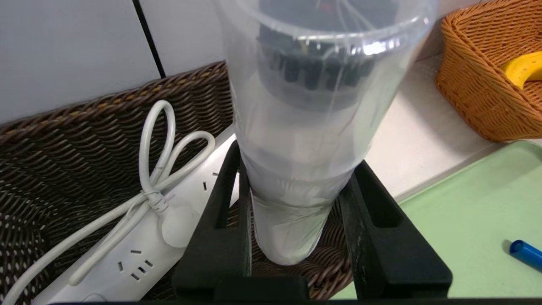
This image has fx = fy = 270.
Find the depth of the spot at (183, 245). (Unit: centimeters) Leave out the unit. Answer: 20.4
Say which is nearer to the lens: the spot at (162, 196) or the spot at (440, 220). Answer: spot at (162, 196)
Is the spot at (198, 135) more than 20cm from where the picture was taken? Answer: Yes.
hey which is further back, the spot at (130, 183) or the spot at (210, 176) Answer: spot at (130, 183)
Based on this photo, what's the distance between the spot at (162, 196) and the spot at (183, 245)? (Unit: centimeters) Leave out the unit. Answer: 4.0
